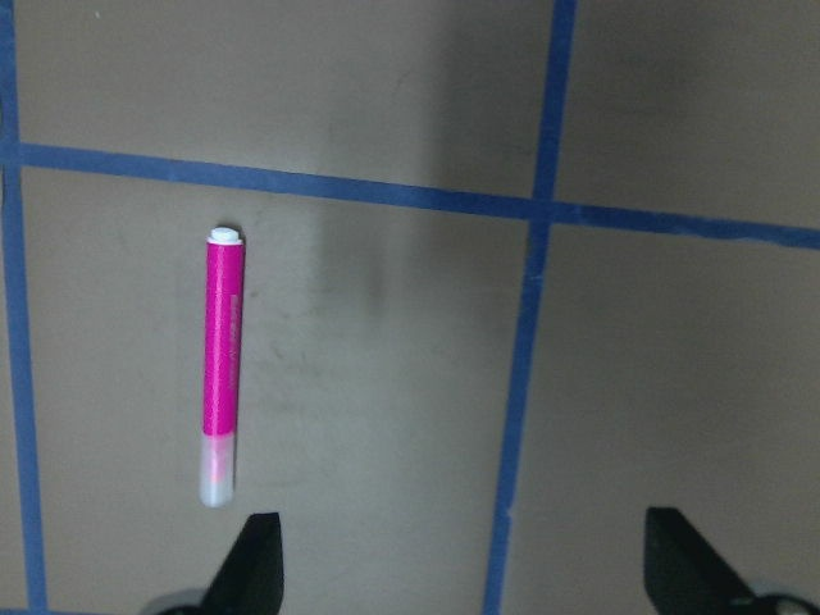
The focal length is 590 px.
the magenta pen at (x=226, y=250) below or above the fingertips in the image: above
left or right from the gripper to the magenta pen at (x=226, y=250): left
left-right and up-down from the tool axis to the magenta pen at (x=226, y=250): 10 cm to the left, 7 cm up
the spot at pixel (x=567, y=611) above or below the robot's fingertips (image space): below
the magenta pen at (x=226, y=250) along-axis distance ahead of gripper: 11 cm
